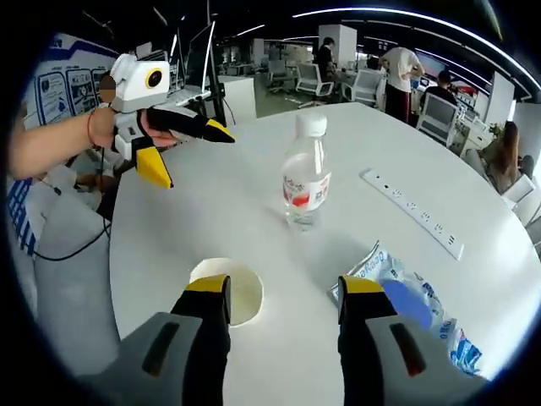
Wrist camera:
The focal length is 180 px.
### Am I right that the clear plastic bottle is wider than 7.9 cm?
Nope.

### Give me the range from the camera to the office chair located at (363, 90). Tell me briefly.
It's about 218.1 cm away.

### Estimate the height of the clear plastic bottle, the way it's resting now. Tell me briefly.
I'd say 17.5 cm.

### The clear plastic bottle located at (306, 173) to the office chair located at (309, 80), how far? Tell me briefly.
The distance is about 308.6 cm.

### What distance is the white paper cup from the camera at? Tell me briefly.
14.7 cm, roughly.

